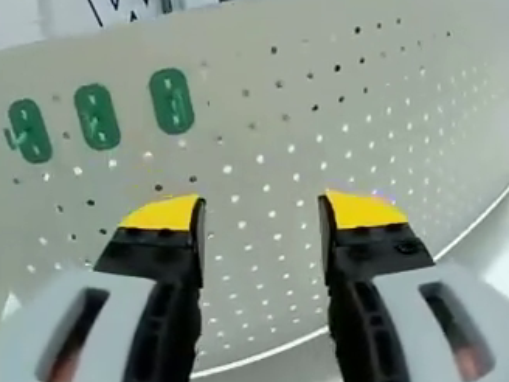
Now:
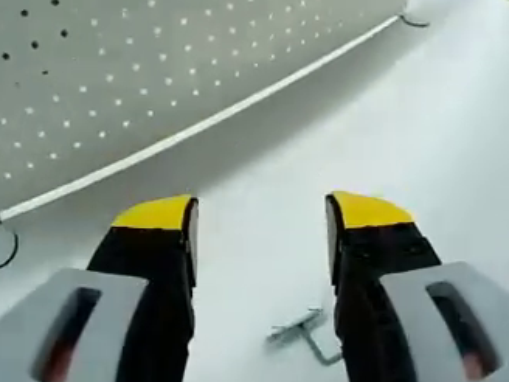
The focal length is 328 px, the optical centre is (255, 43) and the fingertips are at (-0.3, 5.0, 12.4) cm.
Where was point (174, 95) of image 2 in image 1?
[292, 289]
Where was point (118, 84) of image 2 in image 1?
[233, 280]
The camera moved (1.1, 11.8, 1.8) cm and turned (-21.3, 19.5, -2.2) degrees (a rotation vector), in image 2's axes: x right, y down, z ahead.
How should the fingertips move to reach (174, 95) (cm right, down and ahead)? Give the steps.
Match in image 1: (292, 289)
Lens distortion: too large to triangulate
Depth by eye ≈ 30.9 cm
Right of the camera ≈ -7.9 cm
Down from the camera ≈ 5.0 cm
Offset = (right, down, depth) - fingertips = (-7.9, 5.0, 30.9) - (-0.3, 5.0, 12.4) = (-7.6, 0.0, 18.5) cm
Would closing now pinch that exact spot? no
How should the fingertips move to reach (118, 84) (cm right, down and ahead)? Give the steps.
Match in image 1: (233, 280)
Lens distortion: too large to triangulate
Depth by eye ≈ 26.6 cm
Right of the camera ≈ -11.9 cm
Down from the camera ≈ 3.6 cm
Offset = (right, down, depth) - fingertips = (-11.9, 3.6, 26.6) - (-0.3, 5.0, 12.4) = (-11.6, -1.4, 14.2) cm
Would closing now pinch that exact spot? no
